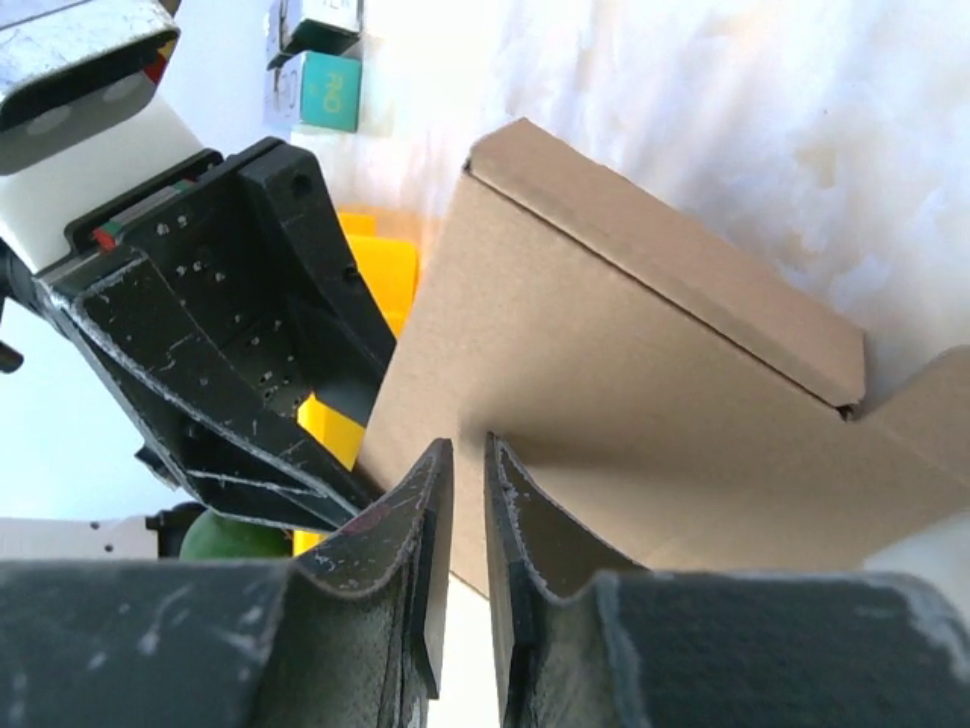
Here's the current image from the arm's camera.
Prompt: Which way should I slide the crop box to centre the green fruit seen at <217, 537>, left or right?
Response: left

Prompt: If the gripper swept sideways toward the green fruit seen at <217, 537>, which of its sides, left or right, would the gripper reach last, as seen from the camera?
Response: left

